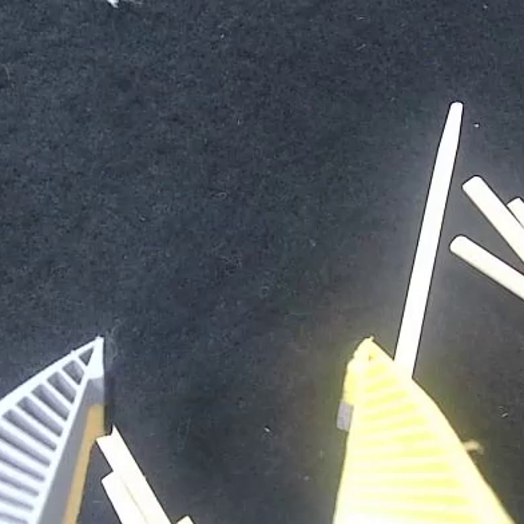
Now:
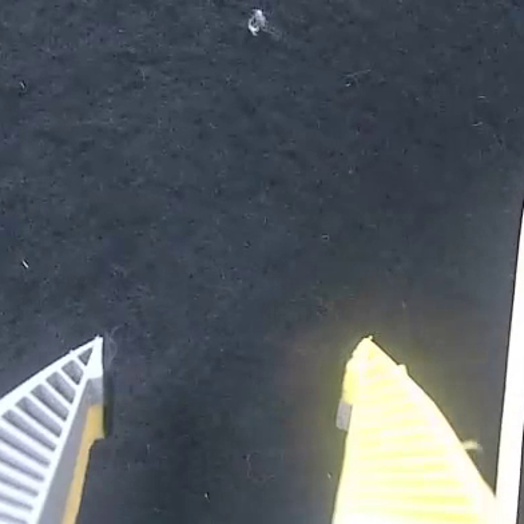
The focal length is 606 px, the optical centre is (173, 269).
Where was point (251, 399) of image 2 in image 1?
[176, 371]
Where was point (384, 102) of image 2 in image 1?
[261, 46]
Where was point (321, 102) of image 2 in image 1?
[197, 60]
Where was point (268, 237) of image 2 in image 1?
[165, 207]
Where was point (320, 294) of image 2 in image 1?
[228, 252]
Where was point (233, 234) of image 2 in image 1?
[129, 212]
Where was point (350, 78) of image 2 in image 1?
[223, 29]
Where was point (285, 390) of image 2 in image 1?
[209, 356]
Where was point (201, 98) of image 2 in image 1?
[72, 82]
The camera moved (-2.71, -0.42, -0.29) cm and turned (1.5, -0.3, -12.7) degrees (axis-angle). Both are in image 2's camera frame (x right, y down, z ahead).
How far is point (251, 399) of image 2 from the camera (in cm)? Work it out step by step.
Match in image 1: (176, 371)
Lens distortion: small
Without the rotation = (176, 371) rotated by (-1.5, 0.3, 12.7) degrees = (155, 386)
Parallax in x = 155 - 251 = -96 px
Pixels from centre = 155 - 173 = -18 px
Depth = (focal length × move right - pixels from centre × move ahead) / parallax = (606 × (-2.71) - (-18) × (-0.29)) / (-96) = (-1642.26 - 5.22) / (-96) = -1647.48 / (-96) = 17.2 cm
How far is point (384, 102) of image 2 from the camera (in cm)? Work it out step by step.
Match in image 1: (261, 46)
Lens distortion: small
Without the rotation = (261, 46) rotated by (-1.5, 0.3, 12.7) degrees = (308, 88)
Parallax in x = 308 - 384 = -76 px
Pixels from centre = 308 - 173 = 135 px
Depth = (focal length × move right - pixels from centre × move ahead) / parallax = (606 × (-2.71) - 135 × (-0.29)) / (-76) = (-1642.26 - (-39.15)) / (-76) = -1603.11 / (-76) = 21.1 cm
